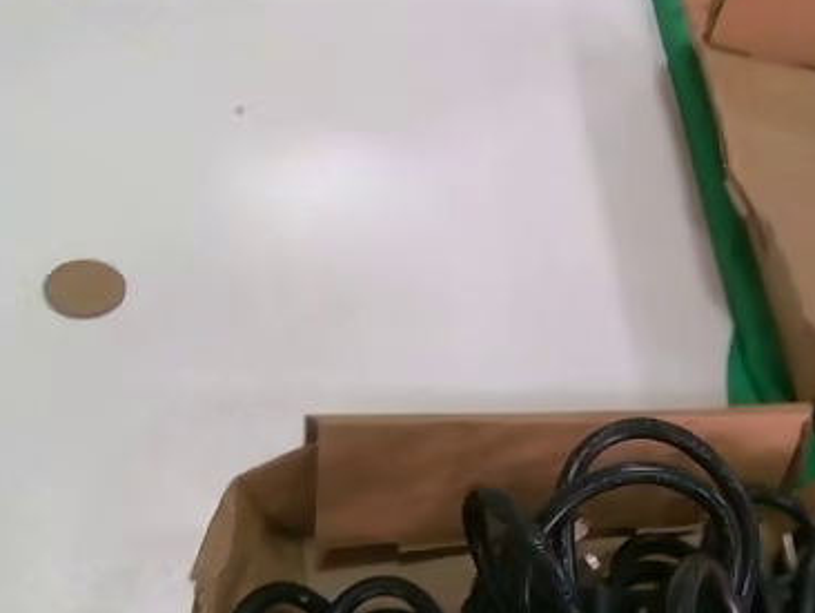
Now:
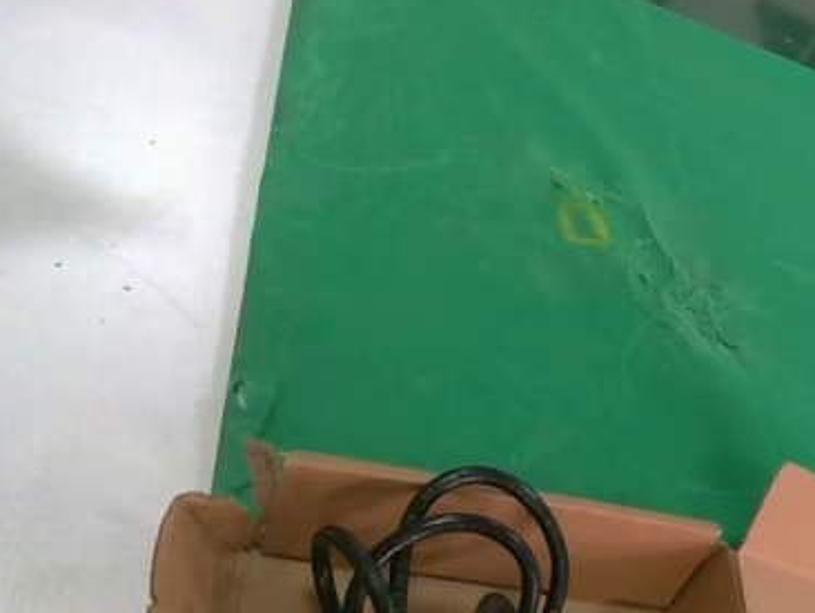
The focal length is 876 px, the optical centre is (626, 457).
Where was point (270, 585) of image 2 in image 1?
[718, 65]
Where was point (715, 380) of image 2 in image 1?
out of view
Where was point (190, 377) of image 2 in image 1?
out of view
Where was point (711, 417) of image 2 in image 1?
out of view
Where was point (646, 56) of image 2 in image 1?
out of view
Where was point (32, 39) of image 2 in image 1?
out of view
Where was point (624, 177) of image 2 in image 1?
out of view
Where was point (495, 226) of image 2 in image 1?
out of view
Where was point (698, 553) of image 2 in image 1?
out of view
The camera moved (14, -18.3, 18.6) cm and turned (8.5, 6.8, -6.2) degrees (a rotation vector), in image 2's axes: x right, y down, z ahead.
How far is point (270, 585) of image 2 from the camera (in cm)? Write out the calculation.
Same point in image 1: (718, 65)
Lens distortion: small
Corrected for the turn = (718, 65) rotated by (-8.5, -6.8, 6.2) degrees = (644, 220)
Parallax in x = 644 - 270 = 374 px
Pixels from centre = 644 - 626 = 18 px
Depth = (focal length * move right - pixels from centre * move ahead) / parallax = (876 * 14 - 18 * 18.6) / 374 = (12264 - 334.8) / 374 = 11929.2 / 374 = 31.9 cm
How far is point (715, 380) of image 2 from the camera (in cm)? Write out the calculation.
Same point in image 1: out of view, so can't triangulate
Depth by eye ~ 48.4 cm
